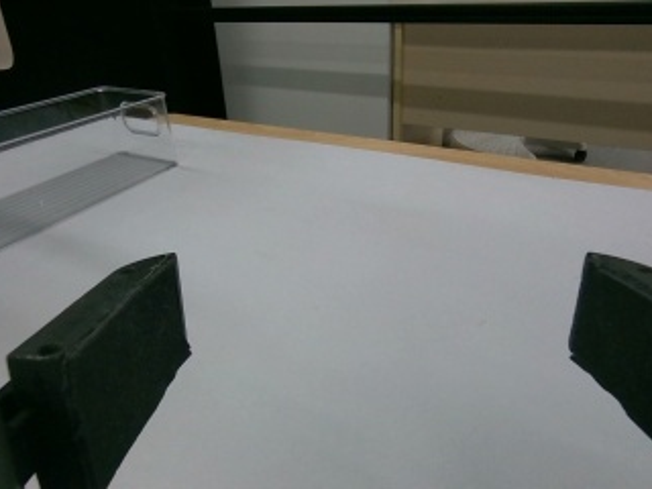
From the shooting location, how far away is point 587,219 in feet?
1.085

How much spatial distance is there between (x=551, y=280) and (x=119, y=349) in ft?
0.863

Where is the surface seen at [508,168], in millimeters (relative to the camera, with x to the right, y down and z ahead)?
(197, -82, 470)

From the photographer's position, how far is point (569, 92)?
1.267 metres

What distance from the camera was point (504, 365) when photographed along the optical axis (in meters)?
0.216

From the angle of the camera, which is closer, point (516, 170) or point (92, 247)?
point (92, 247)

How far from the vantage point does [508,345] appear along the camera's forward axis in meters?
0.227

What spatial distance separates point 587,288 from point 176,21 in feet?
5.367

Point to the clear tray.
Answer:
[21, 143]

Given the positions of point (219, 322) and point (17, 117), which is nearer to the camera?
point (219, 322)

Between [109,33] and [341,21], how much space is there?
2.301 feet

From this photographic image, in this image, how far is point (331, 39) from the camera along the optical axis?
1519mm

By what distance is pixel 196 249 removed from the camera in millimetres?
324

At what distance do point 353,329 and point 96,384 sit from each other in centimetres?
18.7

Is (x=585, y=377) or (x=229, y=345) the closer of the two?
(x=585, y=377)

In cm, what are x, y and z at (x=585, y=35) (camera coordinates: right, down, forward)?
(70.6, -56.8, 117.2)

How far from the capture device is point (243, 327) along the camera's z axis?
0.825 ft

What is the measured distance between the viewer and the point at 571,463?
17.2 centimetres
